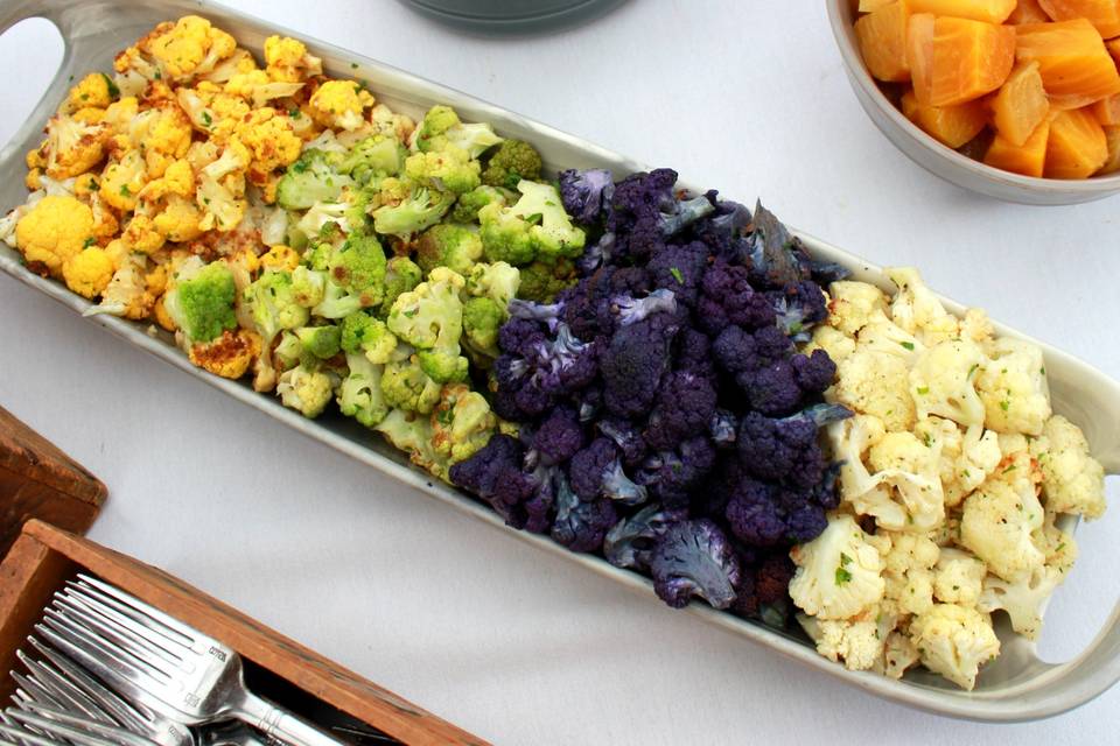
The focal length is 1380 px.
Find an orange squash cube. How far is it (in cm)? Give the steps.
Pixel: (921, 55)
Edge pixels: (919, 13), (922, 103)
Span in pixels = sqrt((922 - 919)^2 + (103 - 13)^2) = 90 px
Actual span: about 3.4 cm
Distance = focal length * actual span / span in pixels = 1380 * 3.4 / 90 = 52.1 cm
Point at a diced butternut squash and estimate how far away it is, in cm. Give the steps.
Pixel: (968, 60)
Edge pixels: (930, 104), (1000, 26)
Span in pixels = sqrt((1000 - 930)^2 + (104 - 26)^2) = 105 px
Actual span: about 3.9 cm
Distance = focal length * actual span / span in pixels = 1380 * 3.9 / 105 = 51.3 cm
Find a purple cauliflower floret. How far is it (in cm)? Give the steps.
Pixel: (786, 444)
Edge pixels: (740, 461), (851, 415)
Span in pixels = sqrt((851 - 740)^2 + (461 - 415)^2) = 120 px
Actual span: about 4.1 cm
Distance = focal length * actual span / span in pixels = 1380 * 4.1 / 120 = 47.1 cm
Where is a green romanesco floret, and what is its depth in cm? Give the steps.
Pixel: (530, 227)
Edge pixels: (481, 230), (581, 230)
Span in pixels = 581 - 481 = 100 px
Actual span: about 3.8 cm
Distance = focal length * actual span / span in pixels = 1380 * 3.8 / 100 = 52.4 cm
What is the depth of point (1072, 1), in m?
0.514
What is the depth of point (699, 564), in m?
0.484
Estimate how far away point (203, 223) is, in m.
0.556
